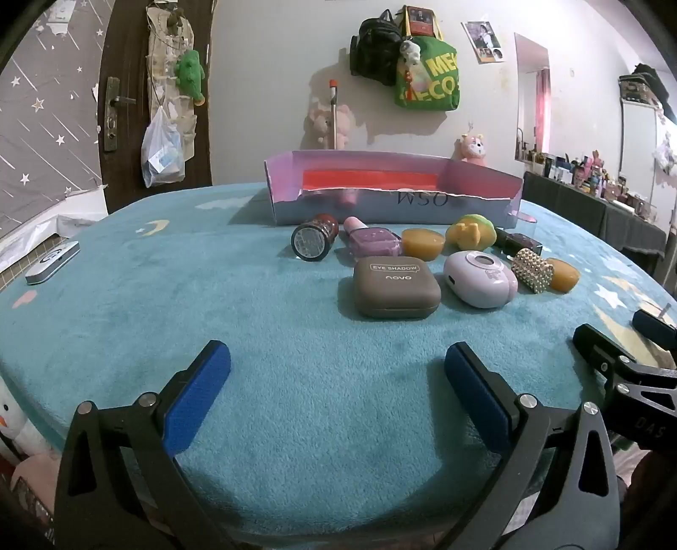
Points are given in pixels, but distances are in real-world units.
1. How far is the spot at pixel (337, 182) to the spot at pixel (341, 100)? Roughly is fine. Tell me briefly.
It comes to 0.95 meters.
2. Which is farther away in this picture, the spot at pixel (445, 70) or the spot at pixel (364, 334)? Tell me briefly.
The spot at pixel (445, 70) sits farther back.
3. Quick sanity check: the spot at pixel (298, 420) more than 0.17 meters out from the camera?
No.
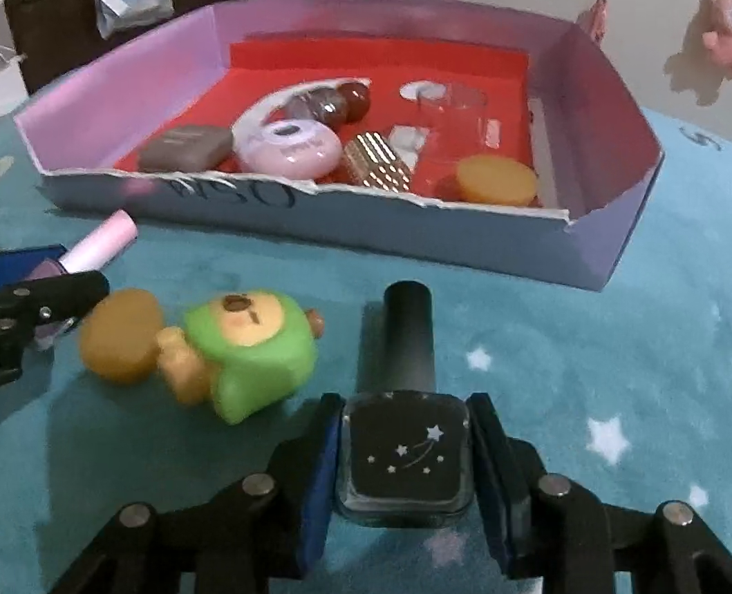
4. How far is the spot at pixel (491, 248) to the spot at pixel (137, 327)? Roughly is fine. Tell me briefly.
It comes to 0.13 meters.
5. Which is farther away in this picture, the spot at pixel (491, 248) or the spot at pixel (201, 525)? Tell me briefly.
The spot at pixel (491, 248) sits farther back.
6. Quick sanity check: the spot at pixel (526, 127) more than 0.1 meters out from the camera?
Yes.
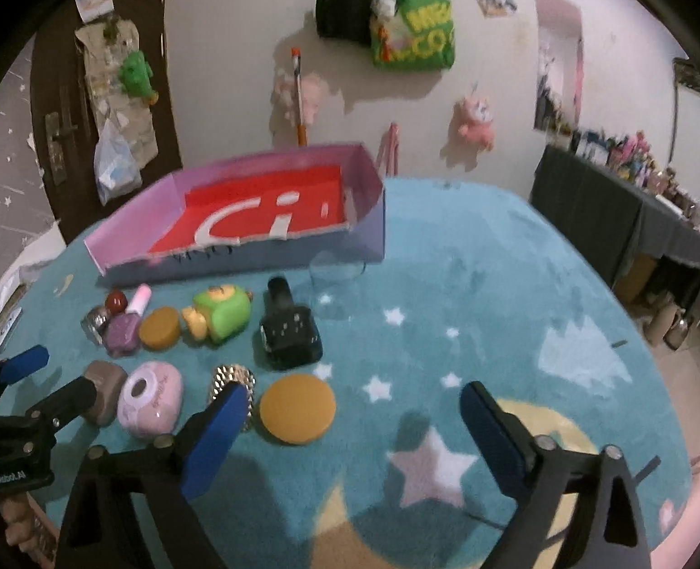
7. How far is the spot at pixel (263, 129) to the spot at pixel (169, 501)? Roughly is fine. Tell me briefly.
It comes to 1.36 meters.
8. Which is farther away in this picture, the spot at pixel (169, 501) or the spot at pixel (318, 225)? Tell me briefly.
The spot at pixel (318, 225) sits farther back.
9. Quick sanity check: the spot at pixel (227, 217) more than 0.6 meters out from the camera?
No.
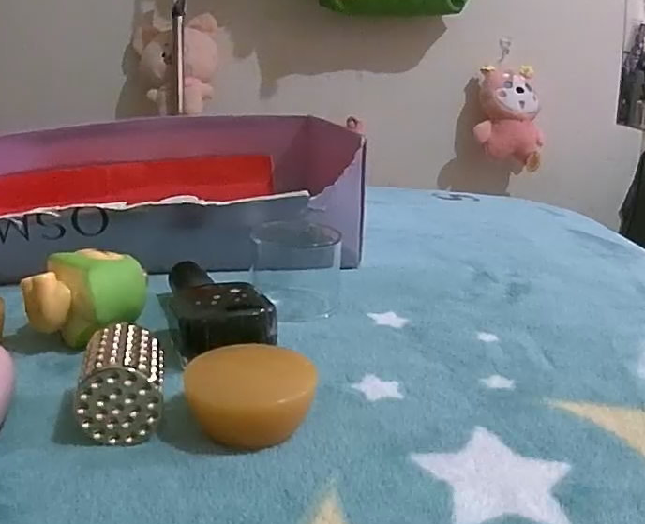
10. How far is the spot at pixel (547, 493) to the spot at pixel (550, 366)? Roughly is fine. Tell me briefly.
It comes to 0.08 meters.
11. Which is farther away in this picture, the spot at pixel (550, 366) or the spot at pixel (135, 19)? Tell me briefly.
The spot at pixel (135, 19) sits farther back.
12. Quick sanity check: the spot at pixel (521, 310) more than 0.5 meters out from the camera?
No.
